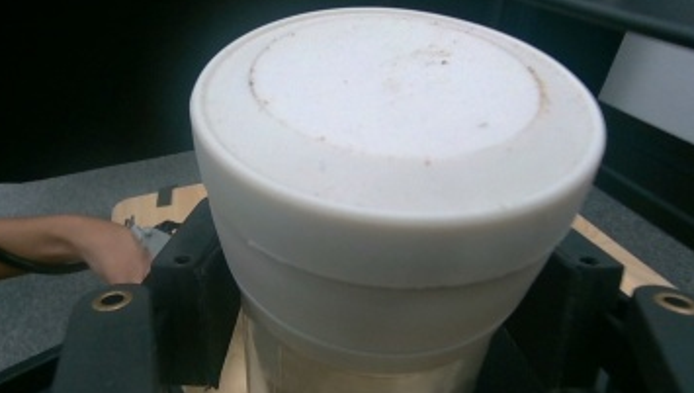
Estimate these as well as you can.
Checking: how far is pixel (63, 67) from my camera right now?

about 3.9 ft

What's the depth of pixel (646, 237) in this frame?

about 5.4 ft

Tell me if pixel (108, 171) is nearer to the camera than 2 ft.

no

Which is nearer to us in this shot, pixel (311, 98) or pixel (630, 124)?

pixel (311, 98)

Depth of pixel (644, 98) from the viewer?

about 5.7 ft

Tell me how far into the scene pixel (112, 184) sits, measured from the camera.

about 5.2 ft

